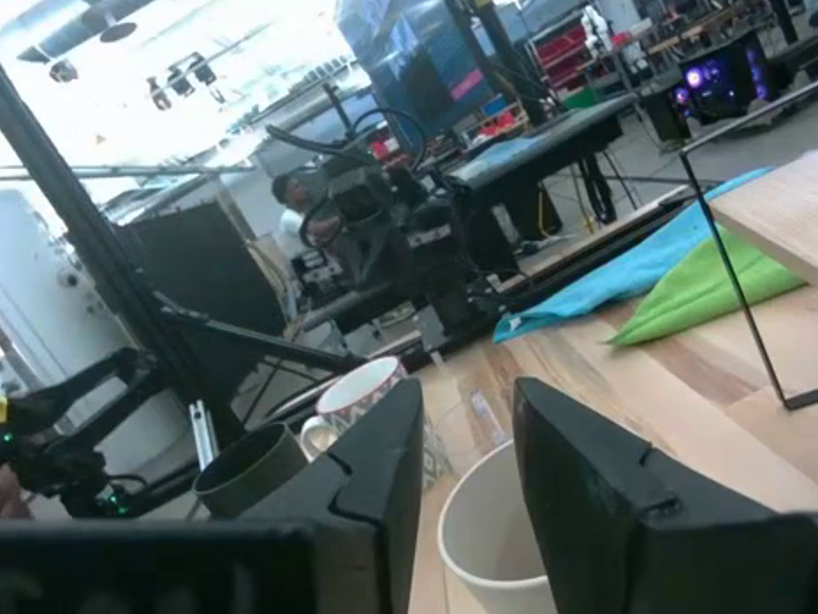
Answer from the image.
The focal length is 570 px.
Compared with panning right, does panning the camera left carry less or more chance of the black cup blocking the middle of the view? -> More
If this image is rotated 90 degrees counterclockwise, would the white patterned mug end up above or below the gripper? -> Below
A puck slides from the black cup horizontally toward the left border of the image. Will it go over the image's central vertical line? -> No
